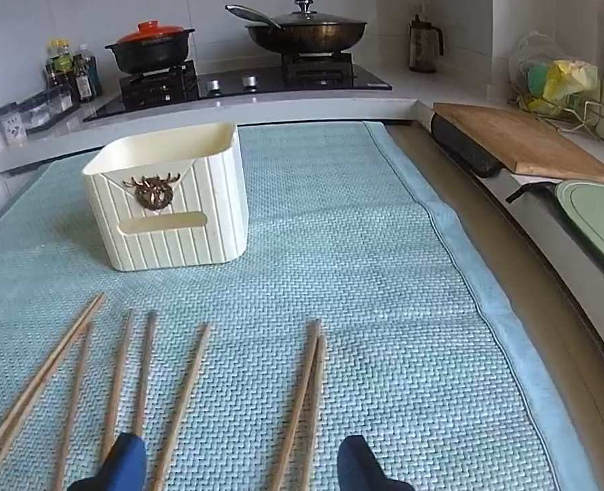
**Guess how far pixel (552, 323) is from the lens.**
36.2 cm.

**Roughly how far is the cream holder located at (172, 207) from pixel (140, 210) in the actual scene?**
3.5 cm.

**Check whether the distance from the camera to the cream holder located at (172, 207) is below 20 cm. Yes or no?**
No.

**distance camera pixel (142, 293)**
40.7 cm.

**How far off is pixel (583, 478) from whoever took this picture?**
22.1 cm.

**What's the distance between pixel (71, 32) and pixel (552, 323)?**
156.7 cm.

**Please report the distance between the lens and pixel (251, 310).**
38.5 cm.

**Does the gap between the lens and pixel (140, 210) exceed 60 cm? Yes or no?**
No.

